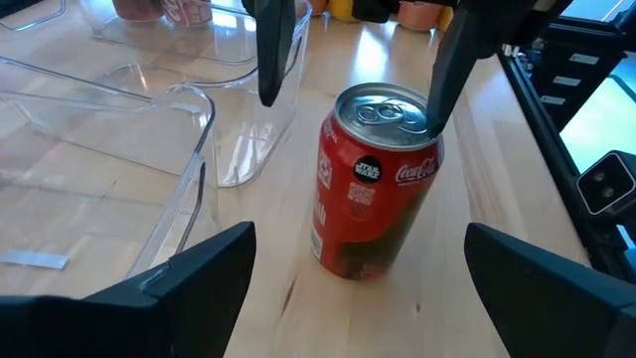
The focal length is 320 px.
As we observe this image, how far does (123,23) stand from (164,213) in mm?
391

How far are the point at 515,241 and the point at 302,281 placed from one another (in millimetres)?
162

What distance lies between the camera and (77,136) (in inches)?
11.94

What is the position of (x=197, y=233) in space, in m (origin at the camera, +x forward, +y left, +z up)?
(0.245, 0.094, -0.037)

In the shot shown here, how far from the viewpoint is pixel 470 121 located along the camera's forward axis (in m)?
0.383

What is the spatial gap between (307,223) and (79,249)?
165 mm

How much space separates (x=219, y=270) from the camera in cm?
8.0

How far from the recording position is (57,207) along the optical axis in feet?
0.813

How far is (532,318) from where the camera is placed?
7.4 centimetres

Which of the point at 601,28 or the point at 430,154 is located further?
the point at 601,28

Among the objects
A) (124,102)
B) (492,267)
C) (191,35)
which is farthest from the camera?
(191,35)

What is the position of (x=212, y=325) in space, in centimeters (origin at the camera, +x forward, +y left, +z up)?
(7.8, 2.6, -3.4)

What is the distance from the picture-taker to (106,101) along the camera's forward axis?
344 millimetres

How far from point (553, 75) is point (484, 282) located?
68.2 centimetres

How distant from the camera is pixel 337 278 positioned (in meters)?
0.231

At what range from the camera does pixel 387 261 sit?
21.0cm

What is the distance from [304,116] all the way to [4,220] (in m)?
0.269

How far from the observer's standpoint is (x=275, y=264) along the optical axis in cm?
23.3

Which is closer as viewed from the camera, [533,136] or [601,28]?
[533,136]

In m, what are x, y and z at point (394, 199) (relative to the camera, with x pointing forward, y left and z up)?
(0.159, -0.036, -0.007)

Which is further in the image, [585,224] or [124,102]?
[124,102]

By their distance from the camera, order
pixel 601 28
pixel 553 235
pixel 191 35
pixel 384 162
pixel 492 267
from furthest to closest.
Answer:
pixel 601 28 > pixel 191 35 > pixel 553 235 > pixel 384 162 > pixel 492 267

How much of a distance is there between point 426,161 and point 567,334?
0.094m
